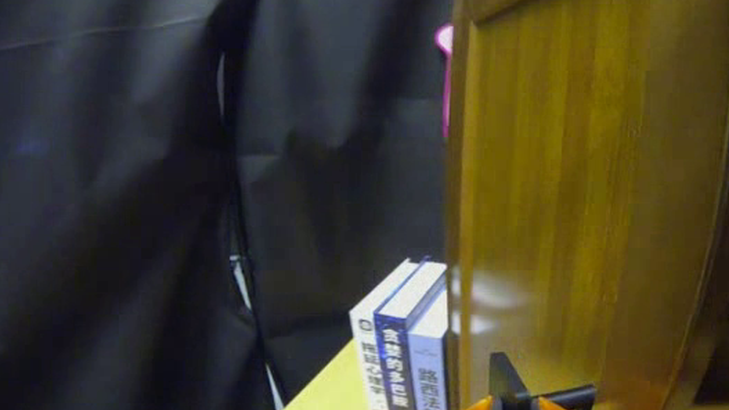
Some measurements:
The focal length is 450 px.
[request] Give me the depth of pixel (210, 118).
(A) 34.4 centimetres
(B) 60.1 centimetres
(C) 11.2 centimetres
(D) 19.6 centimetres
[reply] (B) 60.1 centimetres
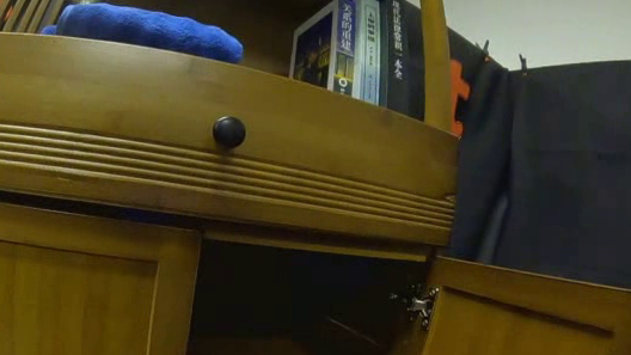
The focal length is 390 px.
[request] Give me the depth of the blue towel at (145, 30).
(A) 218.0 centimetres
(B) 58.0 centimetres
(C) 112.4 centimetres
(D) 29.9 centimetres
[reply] (D) 29.9 centimetres
